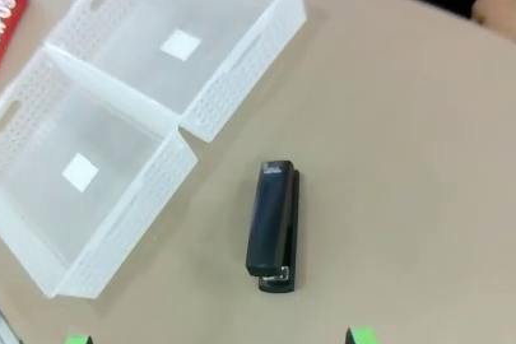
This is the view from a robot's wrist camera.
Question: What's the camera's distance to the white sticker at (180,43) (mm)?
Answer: 573 mm

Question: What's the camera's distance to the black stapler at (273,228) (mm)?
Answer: 384 mm

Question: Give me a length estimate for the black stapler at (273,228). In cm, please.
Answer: 11.9 cm

